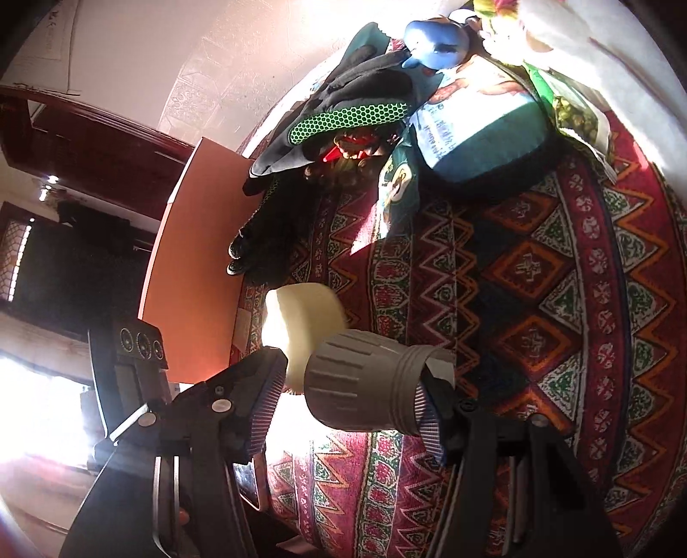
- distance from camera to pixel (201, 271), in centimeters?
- about 29.2 cm
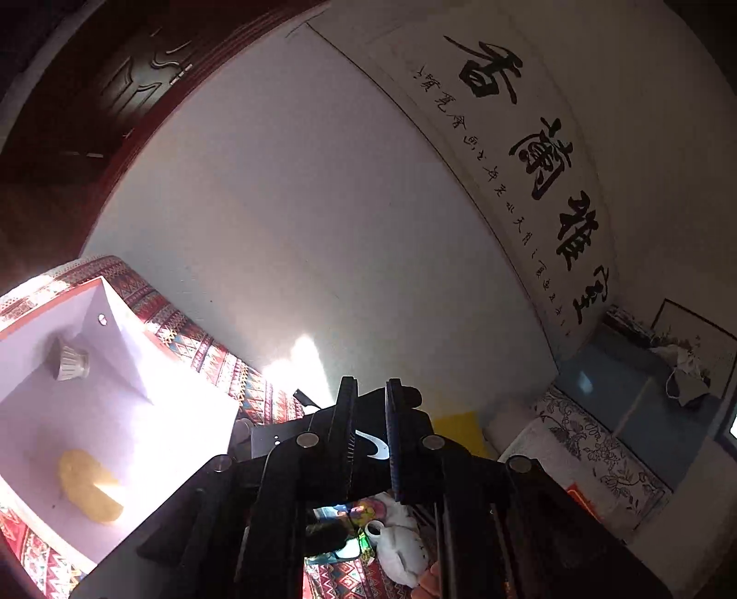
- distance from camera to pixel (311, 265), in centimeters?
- about 75.3 cm
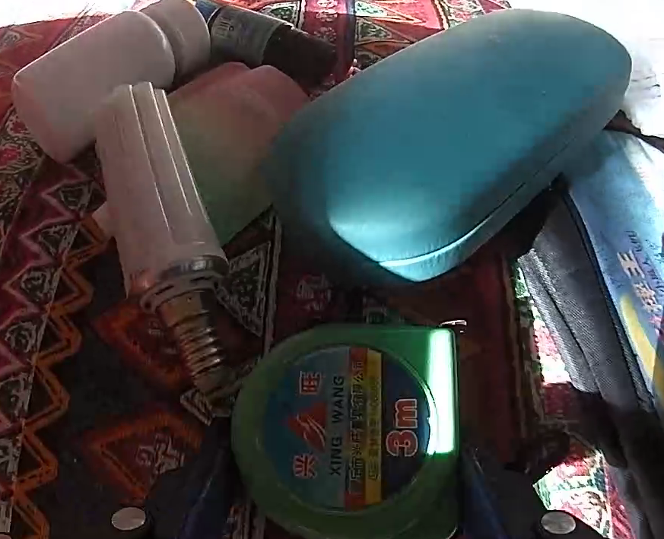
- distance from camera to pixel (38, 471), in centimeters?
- about 10.9 cm
